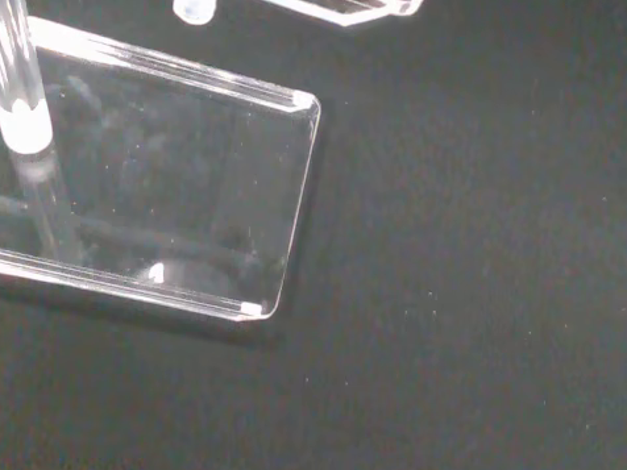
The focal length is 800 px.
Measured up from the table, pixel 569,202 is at 0 cm.
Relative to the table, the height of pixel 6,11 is 8 cm.
